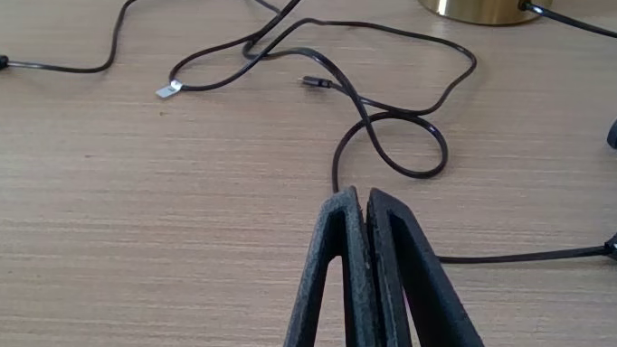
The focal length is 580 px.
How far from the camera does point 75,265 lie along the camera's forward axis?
30.2 centimetres

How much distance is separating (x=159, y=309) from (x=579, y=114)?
0.997ft

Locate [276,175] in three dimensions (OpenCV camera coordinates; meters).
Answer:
(-0.019, 0.002, 0.352)

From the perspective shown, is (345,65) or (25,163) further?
(345,65)

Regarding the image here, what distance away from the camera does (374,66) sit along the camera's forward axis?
0.439 m

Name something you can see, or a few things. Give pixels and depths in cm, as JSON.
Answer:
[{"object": "bare counter", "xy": [5, 306], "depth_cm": 28.2}]

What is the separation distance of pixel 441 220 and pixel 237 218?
0.377 feet

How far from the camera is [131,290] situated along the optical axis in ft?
0.951

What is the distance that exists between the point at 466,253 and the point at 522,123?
12.6 cm

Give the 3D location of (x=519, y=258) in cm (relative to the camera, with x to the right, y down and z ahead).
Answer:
(11.3, 4.6, 30.5)

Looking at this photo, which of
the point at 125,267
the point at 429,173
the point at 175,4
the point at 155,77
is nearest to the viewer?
the point at 125,267

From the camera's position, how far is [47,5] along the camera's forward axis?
0.508 meters

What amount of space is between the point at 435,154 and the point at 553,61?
0.491 ft

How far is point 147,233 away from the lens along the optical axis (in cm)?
31.9

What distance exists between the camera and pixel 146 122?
0.392m

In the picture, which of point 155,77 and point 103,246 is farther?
point 155,77

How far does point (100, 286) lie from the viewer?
0.292m

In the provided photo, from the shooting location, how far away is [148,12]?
0.501 metres
